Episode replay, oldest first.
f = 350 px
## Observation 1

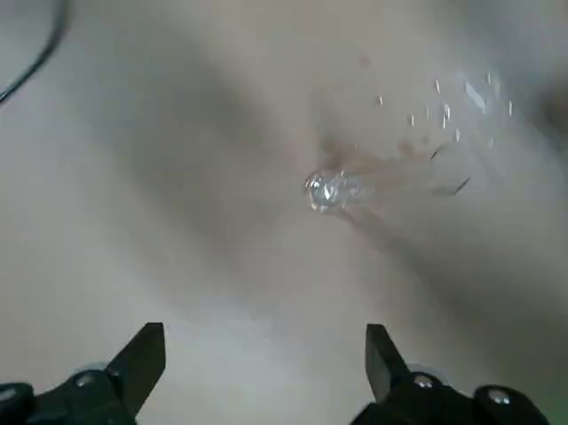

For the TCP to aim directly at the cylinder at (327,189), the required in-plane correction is 58 mm right and 50 mm up.
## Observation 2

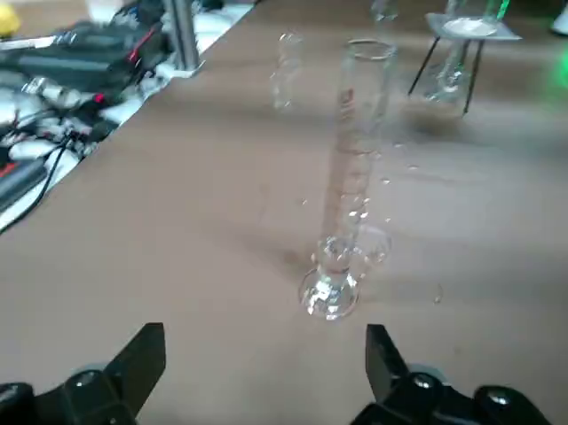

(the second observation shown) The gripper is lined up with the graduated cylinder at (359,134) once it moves 55 mm right and 95 mm up.
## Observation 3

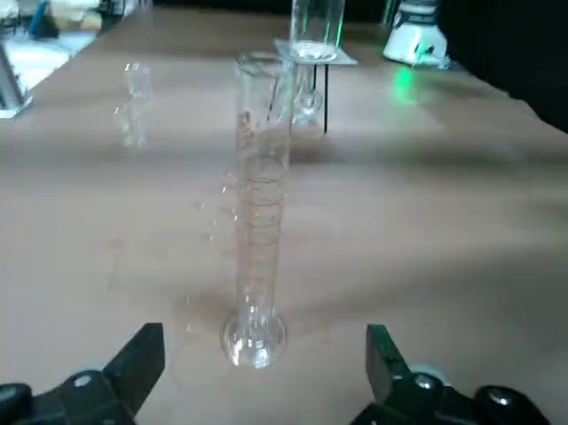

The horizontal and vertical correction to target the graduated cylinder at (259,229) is 14 mm left and 27 mm up.
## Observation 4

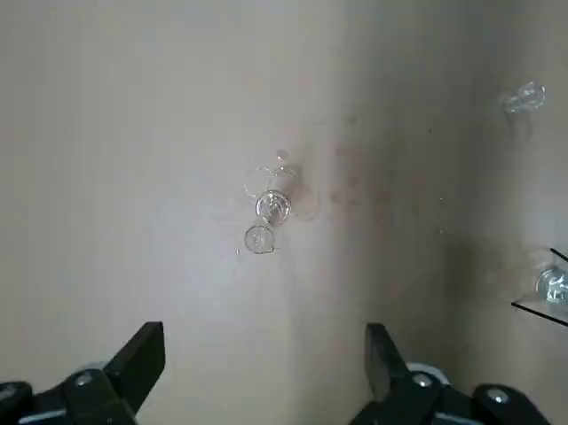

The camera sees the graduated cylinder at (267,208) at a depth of 588 mm.
